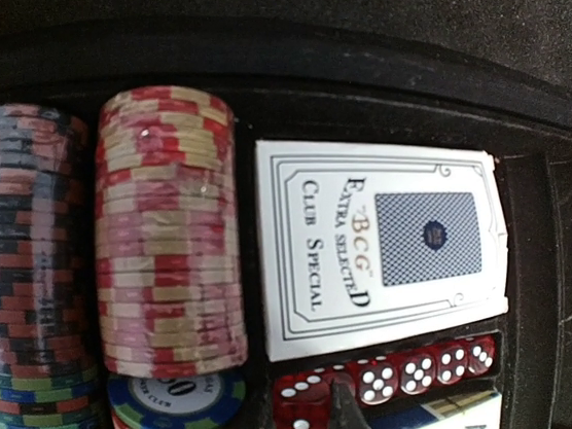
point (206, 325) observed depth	7.4 centimetres.
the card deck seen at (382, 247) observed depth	10.2 centimetres.
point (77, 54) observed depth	7.8 centimetres.
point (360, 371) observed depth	10.4 centimetres.
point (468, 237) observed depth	10.8 centimetres.
